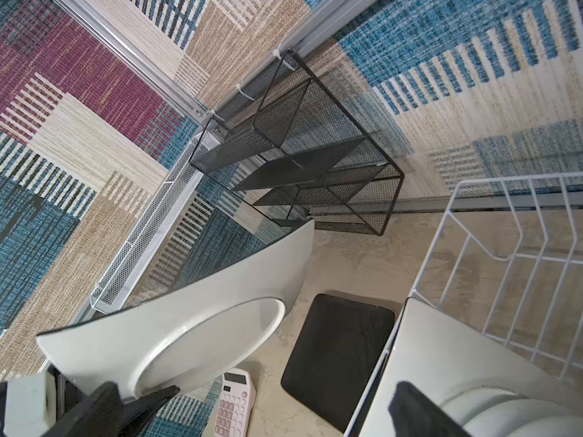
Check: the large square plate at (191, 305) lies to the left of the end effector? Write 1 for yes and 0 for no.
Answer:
1
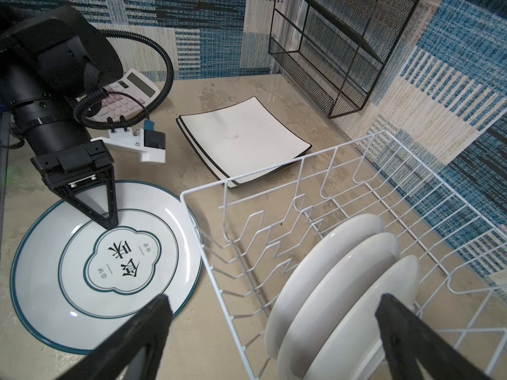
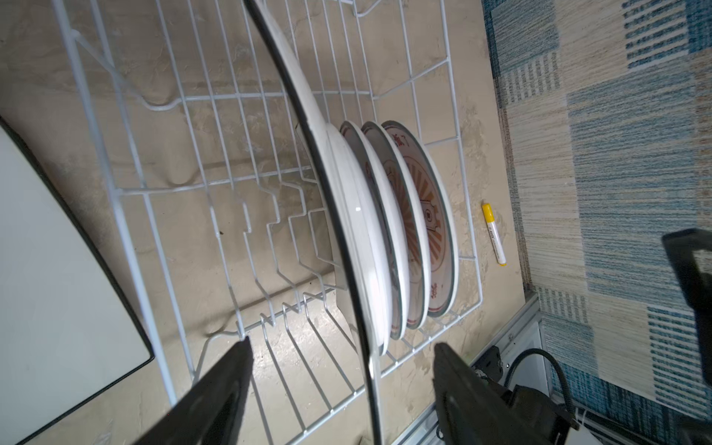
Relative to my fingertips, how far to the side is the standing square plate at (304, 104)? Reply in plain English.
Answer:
Looks like 0.012 meters left.
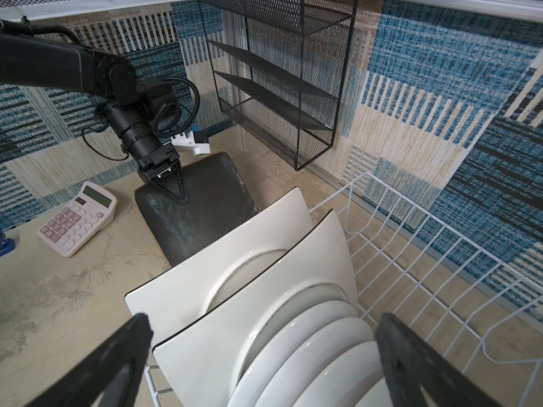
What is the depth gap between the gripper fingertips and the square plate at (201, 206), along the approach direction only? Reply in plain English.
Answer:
Around 0.344 meters forward.
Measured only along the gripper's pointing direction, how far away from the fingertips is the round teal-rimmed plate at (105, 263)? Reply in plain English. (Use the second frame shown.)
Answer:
0.163 meters ahead.
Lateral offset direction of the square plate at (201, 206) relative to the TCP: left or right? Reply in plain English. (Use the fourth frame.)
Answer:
Easy: left.
